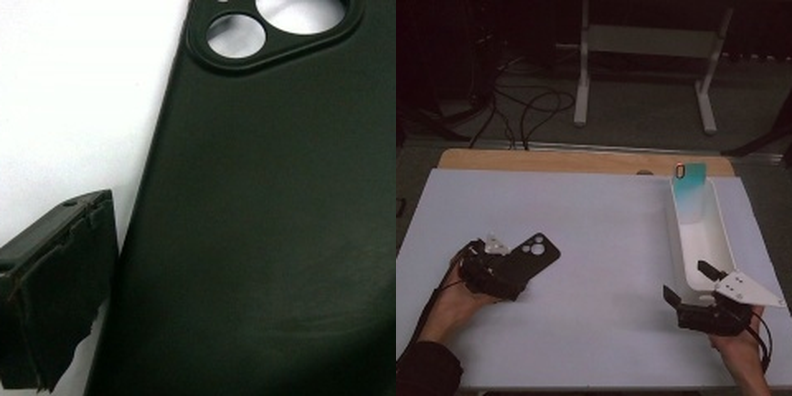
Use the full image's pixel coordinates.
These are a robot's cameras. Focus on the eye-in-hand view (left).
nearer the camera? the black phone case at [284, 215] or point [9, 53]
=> The black phone case at [284, 215]
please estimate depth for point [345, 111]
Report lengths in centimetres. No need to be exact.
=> ~9 cm
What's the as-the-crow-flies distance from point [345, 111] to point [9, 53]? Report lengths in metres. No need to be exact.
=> ~0.11 m
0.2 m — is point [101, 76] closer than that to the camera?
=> Yes
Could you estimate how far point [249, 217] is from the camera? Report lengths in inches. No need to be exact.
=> ~3 in
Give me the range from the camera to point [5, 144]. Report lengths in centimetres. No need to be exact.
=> ~12 cm
